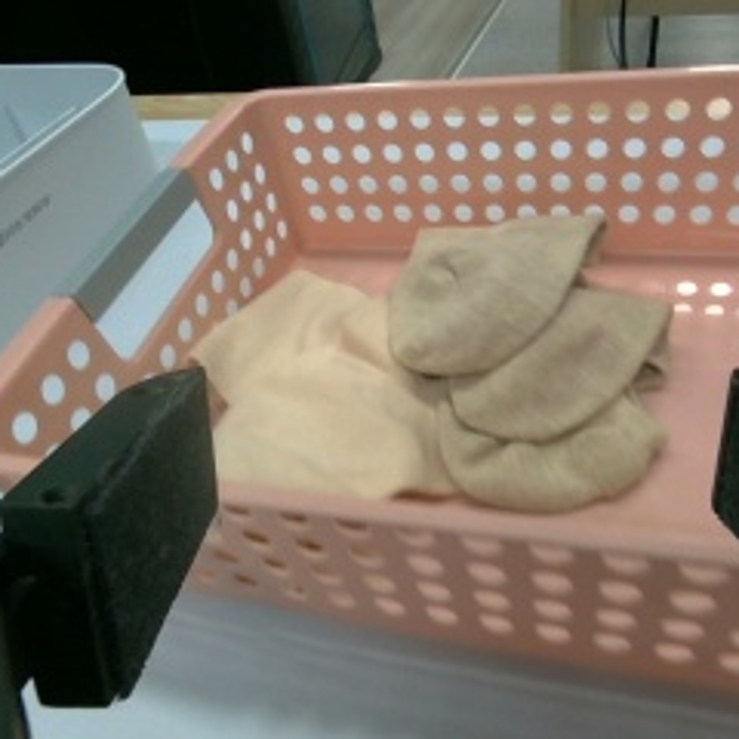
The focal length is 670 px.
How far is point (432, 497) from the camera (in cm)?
23.1
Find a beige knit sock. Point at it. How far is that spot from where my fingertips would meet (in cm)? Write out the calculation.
Where the fingertips would meet: at (463, 408), depth ≈ 11.2 cm
Beige knit sock: at (488, 278), depth ≈ 23.9 cm
Ahead = object depth − fingertip depth = 23.9 − 11.2 = 12.7 cm
Right of the fingertips ≈ 1.9 cm
Down from the fingertips ≈ -3.9 cm
Total distance = √(ahead² + right² + down²) = √(12.7² + 1.9² + (-3.9)²) = 13.4 cm
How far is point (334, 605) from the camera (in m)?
0.195
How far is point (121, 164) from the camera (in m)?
0.365
